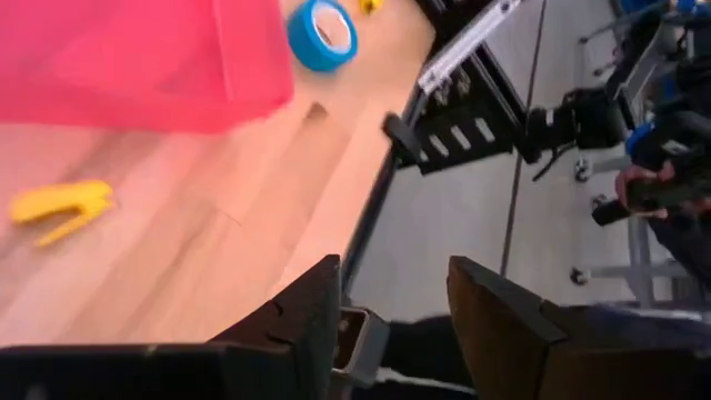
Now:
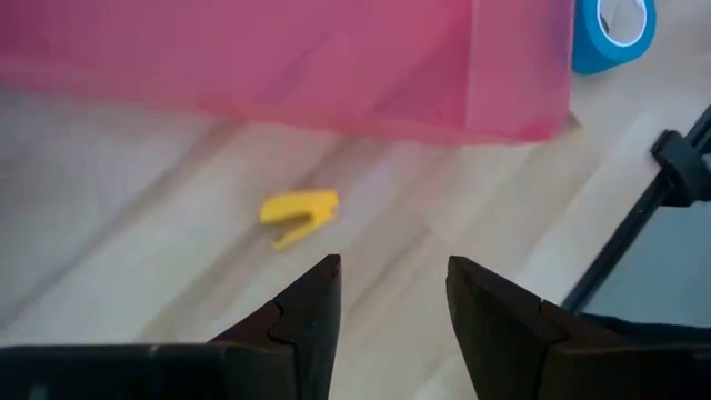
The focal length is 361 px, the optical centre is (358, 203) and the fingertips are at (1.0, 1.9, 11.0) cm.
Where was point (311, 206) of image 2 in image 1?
[78, 198]
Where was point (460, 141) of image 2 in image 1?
[227, 120]
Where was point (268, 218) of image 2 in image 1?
[27, 216]
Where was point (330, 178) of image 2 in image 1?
[98, 173]
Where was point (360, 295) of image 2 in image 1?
[157, 280]
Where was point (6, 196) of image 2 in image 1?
out of view
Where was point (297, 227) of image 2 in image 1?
[65, 221]
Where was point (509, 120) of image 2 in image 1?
[261, 94]
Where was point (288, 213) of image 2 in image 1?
[51, 209]
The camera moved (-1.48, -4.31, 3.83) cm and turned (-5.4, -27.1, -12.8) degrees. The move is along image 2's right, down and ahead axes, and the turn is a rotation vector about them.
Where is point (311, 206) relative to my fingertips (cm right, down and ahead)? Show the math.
In image 1: (78, 198)
Lens distortion: small
With the camera's turn undone = (78, 198) rotated by (5.4, 27.1, 12.8) degrees = (297, 134)
Parallax in y = 134 - 206 = -72 px
Pixels from centre = 134 - 203 = -69 px
Depth = (focal length * move down - pixels from centre * move ahead) / parallax = (361 * (-4.31) - (-69) * 3.83) / (-72) = (-1555.91 - (-264.27)) / (-72) = -1291.64 / (-72) = 17.9 cm
Right of the camera = (x - centre x) * depth / focal length = (311 - 358) * 17.9 / 361 = -2.3 cm
Down from the camera = (y - centre y) * depth / focal length = (206 - 203) * 17.9 / 361 = 0.1 cm
Offset = (right, down, depth) - fingertips = (-2.3, 0.1, 17.9) - (1.0, 1.9, 11.0) = (-3.3, -1.8, 6.9) cm
Between the fingers? no
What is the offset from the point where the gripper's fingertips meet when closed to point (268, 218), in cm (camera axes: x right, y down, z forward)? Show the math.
In image 1: (27, 216)
Lens distortion: small
With the camera's turn undone = (27, 216) rotated by (5.4, 27.1, 12.8) degrees = (263, 142)
Parallax in y = 142 - 218 = -76 px
Pixels from centre = 142 - 203 = -61 px
Depth = (focal length * move down - pixels from centre * move ahead) / parallax = (361 * (-4.31) - (-61) * 3.83) / (-76) = (-1555.91 - (-233.63)) / (-76) = -1322.28 / (-76) = 17.4 cm
Right of the camera = (x - centre x) * depth / focal length = (268 - 358) * 17.4 / 361 = -4.3 cm
Down from the camera = (y - centre y) * depth / focal length = (218 - 203) * 17.4 / 361 = 0.7 cm
Offset = (right, down, depth) - fingertips = (-4.3, 0.7, 17.4) - (1.0, 1.9, 11.0) = (-5.3, -1.2, 6.4) cm
Between the fingers? no
